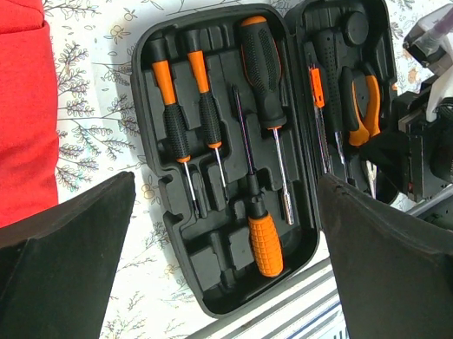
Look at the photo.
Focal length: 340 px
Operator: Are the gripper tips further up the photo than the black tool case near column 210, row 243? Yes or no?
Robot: yes
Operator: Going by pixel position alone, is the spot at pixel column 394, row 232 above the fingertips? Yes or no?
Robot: no
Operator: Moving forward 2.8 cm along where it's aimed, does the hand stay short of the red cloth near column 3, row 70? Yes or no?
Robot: yes
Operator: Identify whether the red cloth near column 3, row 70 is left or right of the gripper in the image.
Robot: left
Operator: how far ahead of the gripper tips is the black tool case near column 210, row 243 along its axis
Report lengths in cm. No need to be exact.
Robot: 3 cm
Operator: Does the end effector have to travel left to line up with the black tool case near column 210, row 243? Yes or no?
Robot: yes
